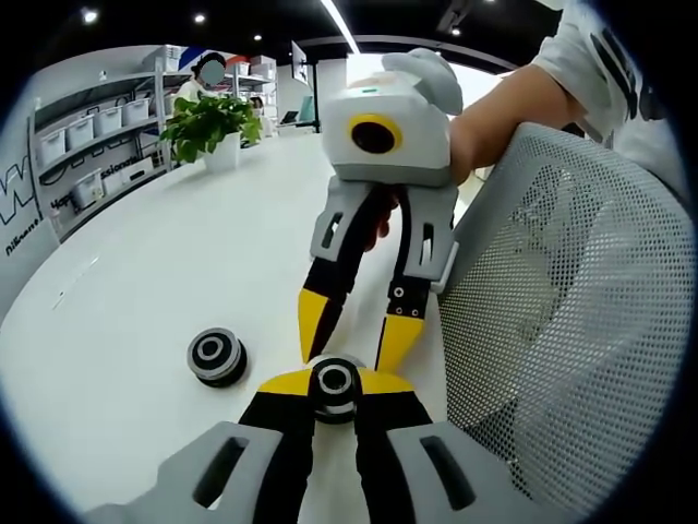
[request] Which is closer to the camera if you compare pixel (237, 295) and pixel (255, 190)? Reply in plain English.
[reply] Should be pixel (237, 295).
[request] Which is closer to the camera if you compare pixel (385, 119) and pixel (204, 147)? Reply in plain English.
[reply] Should be pixel (385, 119).
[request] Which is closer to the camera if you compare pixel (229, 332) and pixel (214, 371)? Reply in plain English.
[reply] Should be pixel (214, 371).
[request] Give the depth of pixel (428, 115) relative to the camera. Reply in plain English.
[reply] Looks like 8.9 centimeters.
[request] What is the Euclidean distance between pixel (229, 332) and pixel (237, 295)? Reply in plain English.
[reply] My estimate is 6.1 centimeters.
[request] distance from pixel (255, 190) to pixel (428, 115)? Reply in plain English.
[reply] That's roughly 43.6 centimeters.
